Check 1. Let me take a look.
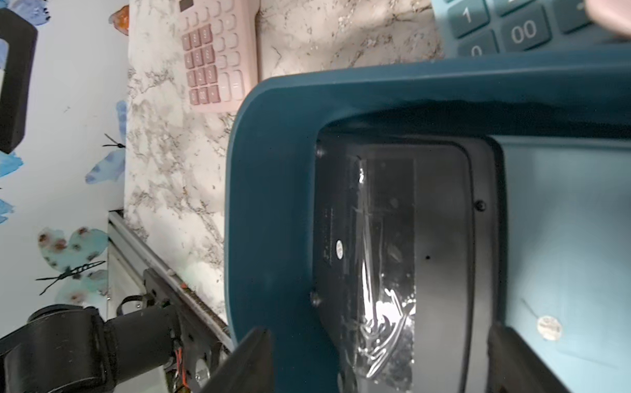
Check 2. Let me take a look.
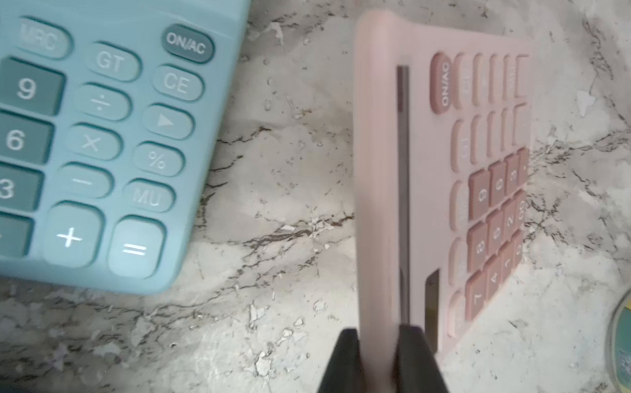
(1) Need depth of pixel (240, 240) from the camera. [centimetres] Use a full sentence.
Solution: In camera coordinates, pixel (240, 240) has a depth of 17.1 cm.
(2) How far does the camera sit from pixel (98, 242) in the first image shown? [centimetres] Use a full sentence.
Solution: The distance between the lens and pixel (98, 242) in the first image shown is 68.7 cm.
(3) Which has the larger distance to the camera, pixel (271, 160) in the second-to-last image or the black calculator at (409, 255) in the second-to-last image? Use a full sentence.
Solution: Ranking pixel (271, 160) in the second-to-last image and the black calculator at (409, 255) in the second-to-last image by depth, the farther comes out as pixel (271, 160) in the second-to-last image.
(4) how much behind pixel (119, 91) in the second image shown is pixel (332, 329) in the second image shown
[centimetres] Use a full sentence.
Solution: The depth gap between pixel (119, 91) in the second image shown and the farther pixel (332, 329) in the second image shown is 5.3 cm.
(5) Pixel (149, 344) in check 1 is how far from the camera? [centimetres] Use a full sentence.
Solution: Pixel (149, 344) in check 1 has a depth from the camera of 42.4 cm.
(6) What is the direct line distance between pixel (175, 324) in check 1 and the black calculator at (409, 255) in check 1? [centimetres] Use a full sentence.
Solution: The black calculator at (409, 255) in check 1 lies at a distance from pixel (175, 324) in check 1 of about 36.8 cm.
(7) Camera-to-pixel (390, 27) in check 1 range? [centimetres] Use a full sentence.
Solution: Pixel (390, 27) in check 1 is at a depth of 19.7 cm.
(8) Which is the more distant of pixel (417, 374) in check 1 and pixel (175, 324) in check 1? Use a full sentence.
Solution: Of pixel (417, 374) in check 1 and pixel (175, 324) in check 1, the more remote from the camera is pixel (175, 324) in check 1.
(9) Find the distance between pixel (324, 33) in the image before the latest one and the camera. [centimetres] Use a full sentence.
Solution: In camera coordinates, pixel (324, 33) in the image before the latest one has a depth of 24.0 cm.
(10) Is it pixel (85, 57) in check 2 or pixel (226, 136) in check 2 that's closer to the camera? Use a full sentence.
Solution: When pixel (85, 57) in check 2 and pixel (226, 136) in check 2 are compared by distance to the camera, the closer is pixel (85, 57) in check 2.
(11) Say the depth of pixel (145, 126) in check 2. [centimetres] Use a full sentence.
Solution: The photo places pixel (145, 126) in check 2 at a depth of 13.6 cm.
